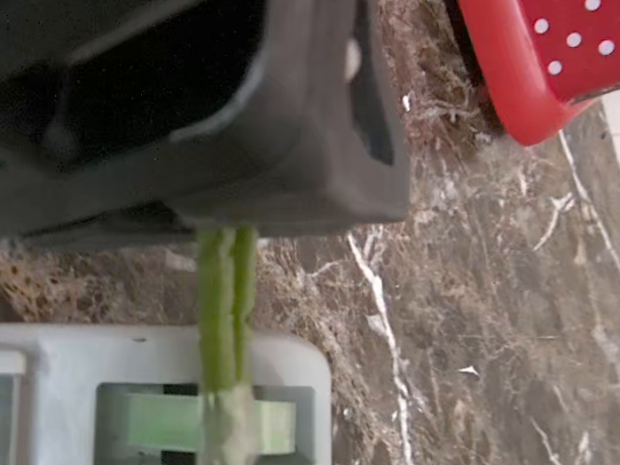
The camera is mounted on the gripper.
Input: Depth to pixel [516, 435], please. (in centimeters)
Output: 35.8 centimeters
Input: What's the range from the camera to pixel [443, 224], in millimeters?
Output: 336 millimeters
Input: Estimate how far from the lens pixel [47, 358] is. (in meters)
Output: 0.137 meters
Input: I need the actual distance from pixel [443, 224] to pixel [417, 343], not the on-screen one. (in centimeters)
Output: 6.5 centimeters
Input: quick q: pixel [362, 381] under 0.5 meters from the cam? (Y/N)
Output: Y
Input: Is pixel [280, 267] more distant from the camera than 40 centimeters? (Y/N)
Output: N
